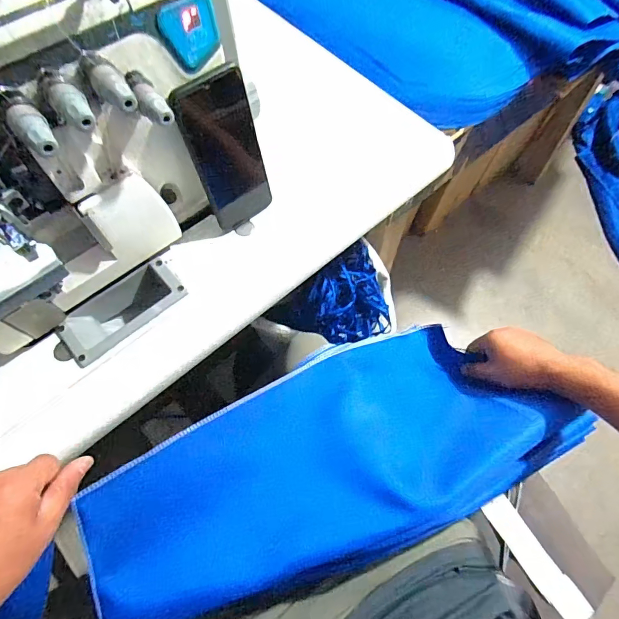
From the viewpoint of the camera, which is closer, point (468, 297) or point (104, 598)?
point (104, 598)

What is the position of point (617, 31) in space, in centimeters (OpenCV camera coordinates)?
(46.7, -42.1, 61.2)

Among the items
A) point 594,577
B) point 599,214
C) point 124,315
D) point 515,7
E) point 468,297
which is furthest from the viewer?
point 599,214

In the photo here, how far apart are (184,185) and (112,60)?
148mm

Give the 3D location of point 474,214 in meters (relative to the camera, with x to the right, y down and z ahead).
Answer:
(0.539, -0.309, 1.296)

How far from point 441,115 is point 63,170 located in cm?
53.8

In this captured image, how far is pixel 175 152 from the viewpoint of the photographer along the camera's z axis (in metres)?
0.403

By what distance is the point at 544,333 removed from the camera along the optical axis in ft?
3.997

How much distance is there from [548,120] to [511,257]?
419mm

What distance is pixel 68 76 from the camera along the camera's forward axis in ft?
0.938

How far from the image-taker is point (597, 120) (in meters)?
1.474

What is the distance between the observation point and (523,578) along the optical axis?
1.722ft

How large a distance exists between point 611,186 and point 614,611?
125.8cm

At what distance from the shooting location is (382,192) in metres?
0.547

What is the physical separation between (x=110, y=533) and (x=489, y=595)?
37.7cm

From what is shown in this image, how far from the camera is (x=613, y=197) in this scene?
1362mm

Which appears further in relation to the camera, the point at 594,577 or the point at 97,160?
the point at 594,577

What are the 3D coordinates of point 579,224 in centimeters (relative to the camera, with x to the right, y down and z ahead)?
(91.4, -28.6, 135.1)

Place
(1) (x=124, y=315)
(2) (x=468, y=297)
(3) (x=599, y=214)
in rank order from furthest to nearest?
(3) (x=599, y=214), (2) (x=468, y=297), (1) (x=124, y=315)

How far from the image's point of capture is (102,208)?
35.3 centimetres

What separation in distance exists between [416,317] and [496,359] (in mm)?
738

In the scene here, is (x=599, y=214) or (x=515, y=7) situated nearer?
(x=515, y=7)

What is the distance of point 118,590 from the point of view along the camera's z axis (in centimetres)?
36.5
